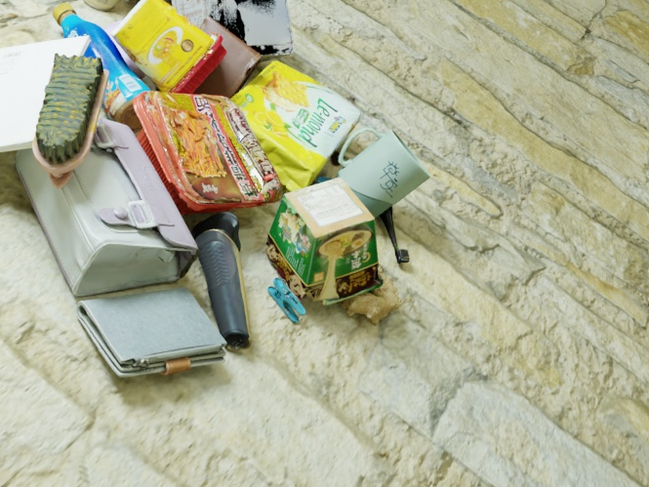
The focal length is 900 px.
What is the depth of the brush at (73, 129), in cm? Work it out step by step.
Edges: (85, 55), (53, 184)
Physical size across the view ≈ 13.9 cm
Apparent size = √((85 − 53)² + (184 − 55)²) = 133 px
Depth = focal length × physical size / apparent size = 900 × 13.9 / 133 = 94.1 cm
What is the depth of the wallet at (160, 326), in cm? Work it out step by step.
Edges: (92, 342), (214, 324)
Physical size across the view ≈ 12.5 cm
Apparent size = √((214 − 92)² + (342 − 324)²) = 123 px
Depth = focal length × physical size / apparent size = 900 × 12.5 / 123 = 91.5 cm
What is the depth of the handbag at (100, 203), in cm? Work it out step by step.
Edges: (99, 121), (173, 282)
Physical size across the view ≈ 19.5 cm
Apparent size = √((173 − 99)² + (282 − 121)²) = 177 px
Depth = focal length × physical size / apparent size = 900 × 19.5 / 177 = 99.2 cm
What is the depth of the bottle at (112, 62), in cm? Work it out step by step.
Edges: (53, 11), (141, 127)
Physical size across the view ≈ 19.4 cm
Apparent size = √((141 − 53)² + (127 − 11)²) = 146 px
Depth = focal length × physical size / apparent size = 900 × 19.4 / 146 = 119.6 cm
